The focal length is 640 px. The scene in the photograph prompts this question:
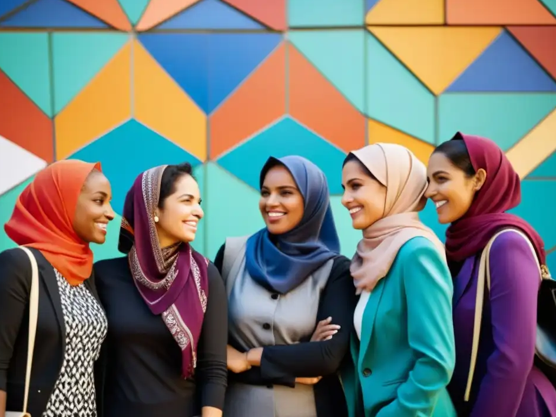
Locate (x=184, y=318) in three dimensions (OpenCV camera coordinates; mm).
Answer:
(-355, 415, 2422)

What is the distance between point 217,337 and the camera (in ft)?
8.11

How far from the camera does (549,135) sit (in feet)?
13.7

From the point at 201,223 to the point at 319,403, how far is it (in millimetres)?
1853

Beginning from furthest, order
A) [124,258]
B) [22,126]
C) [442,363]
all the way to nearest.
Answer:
[22,126]
[124,258]
[442,363]

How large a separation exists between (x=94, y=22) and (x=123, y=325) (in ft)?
8.14

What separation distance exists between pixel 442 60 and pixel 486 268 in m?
2.21

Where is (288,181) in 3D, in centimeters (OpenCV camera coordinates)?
(5, -12, 273)

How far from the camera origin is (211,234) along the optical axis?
162 inches

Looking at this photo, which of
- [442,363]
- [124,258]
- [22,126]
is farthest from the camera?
[22,126]

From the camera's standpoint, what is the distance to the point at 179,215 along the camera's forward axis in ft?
8.26

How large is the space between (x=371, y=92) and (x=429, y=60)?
437mm

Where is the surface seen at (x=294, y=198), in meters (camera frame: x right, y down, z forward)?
(0.07, -0.04, 2.73)

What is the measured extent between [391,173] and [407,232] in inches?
10.0

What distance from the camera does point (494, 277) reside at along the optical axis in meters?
2.32

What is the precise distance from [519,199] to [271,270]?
1.06 metres

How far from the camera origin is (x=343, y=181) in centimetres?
268

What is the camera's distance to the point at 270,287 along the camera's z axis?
8.55ft

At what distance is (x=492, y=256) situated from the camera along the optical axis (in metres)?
2.36

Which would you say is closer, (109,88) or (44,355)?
(44,355)

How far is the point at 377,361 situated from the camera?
94.6 inches
